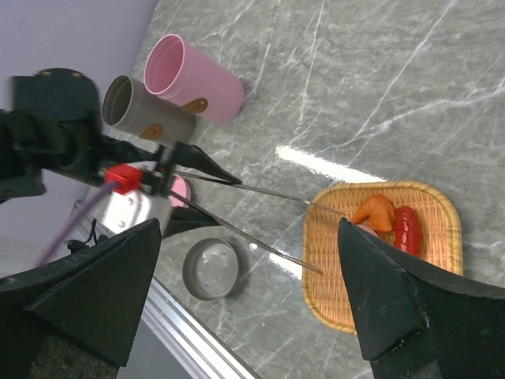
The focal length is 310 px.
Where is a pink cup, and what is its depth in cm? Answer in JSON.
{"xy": [181, 74], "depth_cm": 49.3}
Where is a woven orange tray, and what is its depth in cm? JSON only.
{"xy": [325, 292], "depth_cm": 43.8}
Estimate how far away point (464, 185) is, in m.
0.378
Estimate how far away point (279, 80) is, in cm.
56.9
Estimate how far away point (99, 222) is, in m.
0.835
